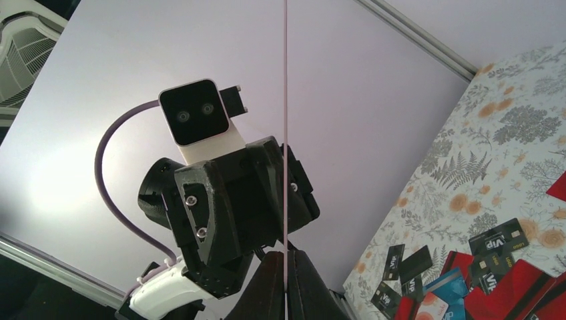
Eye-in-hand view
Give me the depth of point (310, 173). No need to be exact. 0.78 meters
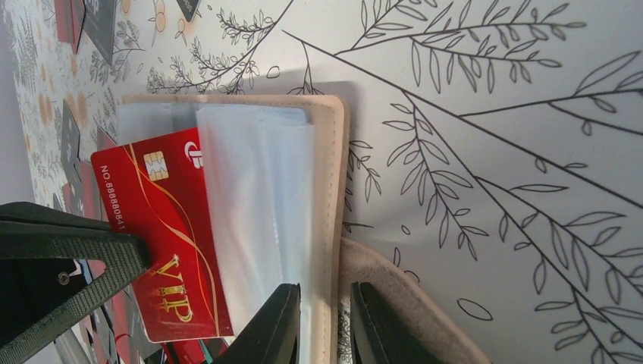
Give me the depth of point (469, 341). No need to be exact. 0.08 meters
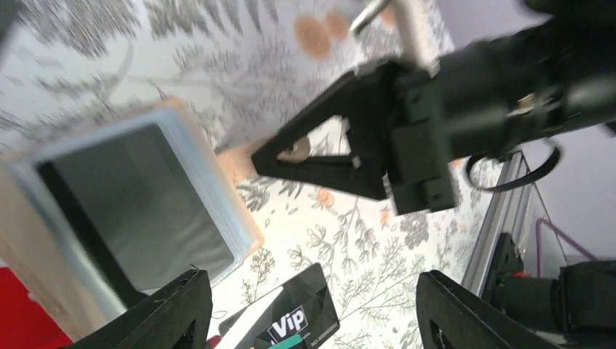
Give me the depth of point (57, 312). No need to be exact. 0.12 meters
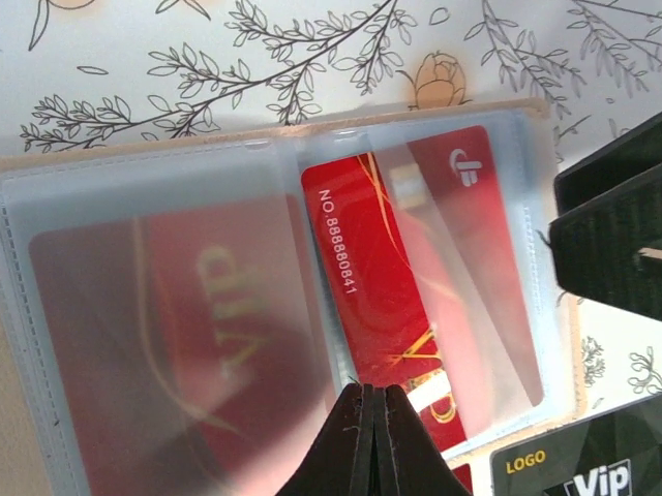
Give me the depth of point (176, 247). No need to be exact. 0.10 meters
